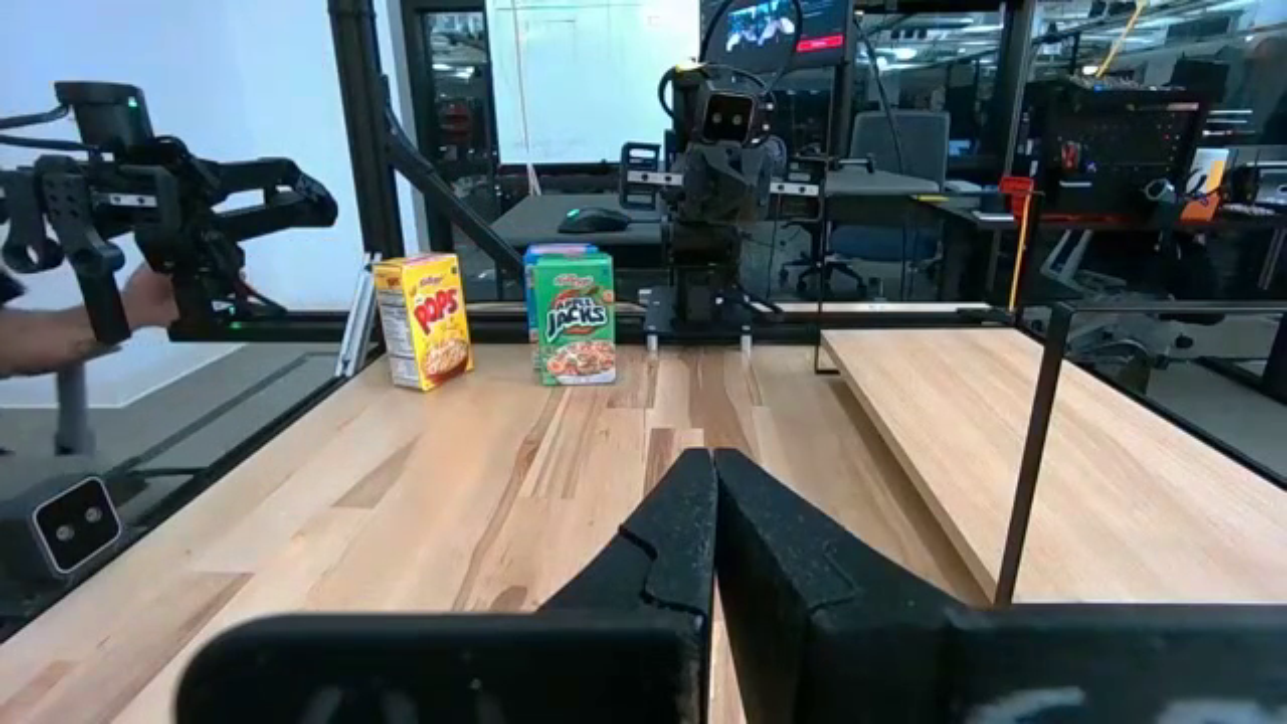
Swinging the camera right or left: which one points it more at the yellow cereal box at column 417, row 280? -> left
If someone blew on the yellow cereal box at column 417, row 280 from the side facing the middle of the photo, which way would it drift in the image, right or left? -> left
